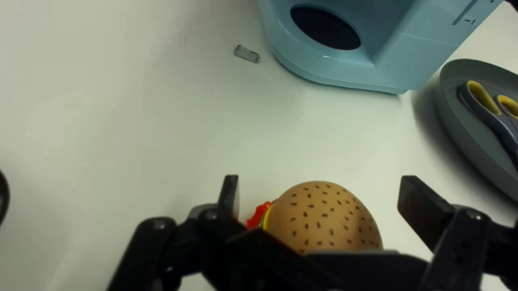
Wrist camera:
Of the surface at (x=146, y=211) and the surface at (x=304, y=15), the surface at (x=304, y=15) is higher.
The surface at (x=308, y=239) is 6.9 cm above the table.
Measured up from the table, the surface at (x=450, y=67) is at 1.8 cm.
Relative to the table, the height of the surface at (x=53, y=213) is 0.0 cm.
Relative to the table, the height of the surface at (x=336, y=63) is 2.7 cm.
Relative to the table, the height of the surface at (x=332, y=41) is 2.7 cm.
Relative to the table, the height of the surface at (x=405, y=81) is 1.8 cm.
